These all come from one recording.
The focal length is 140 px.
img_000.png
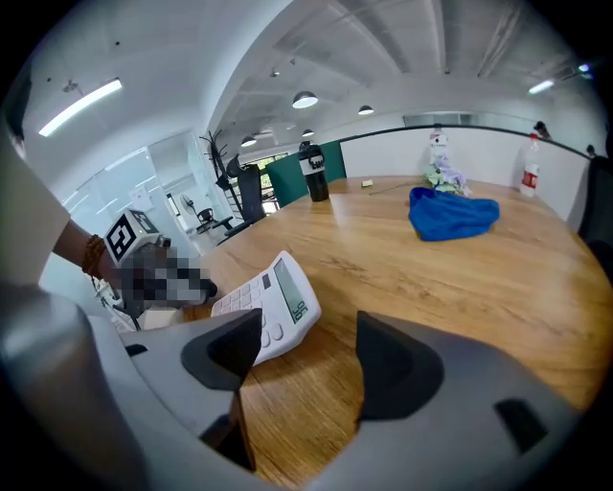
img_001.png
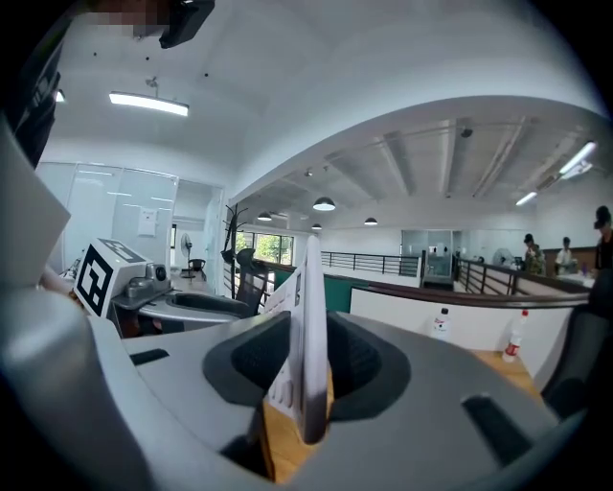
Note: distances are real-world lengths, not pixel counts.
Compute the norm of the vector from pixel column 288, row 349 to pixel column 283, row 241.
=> About 6.624 meters.
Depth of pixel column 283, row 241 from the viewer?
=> About 6.621 meters.
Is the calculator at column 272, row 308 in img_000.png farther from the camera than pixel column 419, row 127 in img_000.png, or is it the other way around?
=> Pixel column 419, row 127 in img_000.png.
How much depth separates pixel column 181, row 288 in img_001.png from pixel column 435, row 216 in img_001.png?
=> About 1.378 meters.
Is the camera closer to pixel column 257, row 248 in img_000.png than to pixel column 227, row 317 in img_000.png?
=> No.
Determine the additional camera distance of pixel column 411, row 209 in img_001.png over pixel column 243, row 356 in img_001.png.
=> About 4.602 meters.
